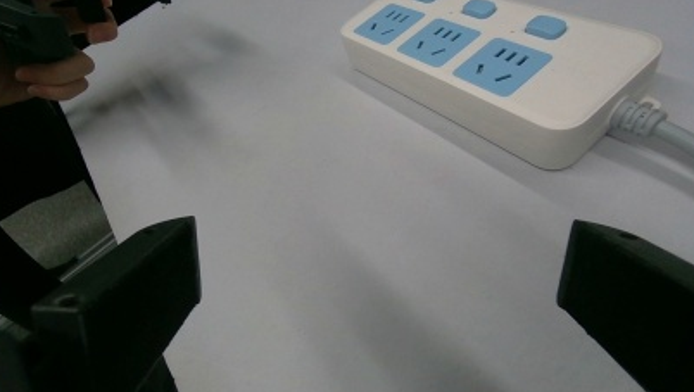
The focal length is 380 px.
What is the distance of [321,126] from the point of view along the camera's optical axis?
246 mm

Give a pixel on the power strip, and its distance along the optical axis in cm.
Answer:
(503,69), 18.3 cm

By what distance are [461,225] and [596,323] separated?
9.4cm

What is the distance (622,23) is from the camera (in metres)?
0.217

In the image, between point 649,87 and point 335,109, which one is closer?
point 649,87

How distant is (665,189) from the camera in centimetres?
15.7

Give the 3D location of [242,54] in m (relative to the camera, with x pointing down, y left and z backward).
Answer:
(-0.128, 0.094, -0.337)

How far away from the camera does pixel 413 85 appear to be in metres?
0.218

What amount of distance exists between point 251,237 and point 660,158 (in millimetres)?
200

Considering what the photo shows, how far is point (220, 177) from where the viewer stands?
0.817 feet

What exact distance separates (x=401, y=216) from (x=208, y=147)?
0.160 m

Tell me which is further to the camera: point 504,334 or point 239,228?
point 239,228

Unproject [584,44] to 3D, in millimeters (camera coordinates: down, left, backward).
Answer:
(-71, -111, -177)

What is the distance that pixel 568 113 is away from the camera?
6.24 inches

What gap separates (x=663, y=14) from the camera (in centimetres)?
21.1

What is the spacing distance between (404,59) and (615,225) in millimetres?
131

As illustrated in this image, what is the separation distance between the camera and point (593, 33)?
17.9 cm
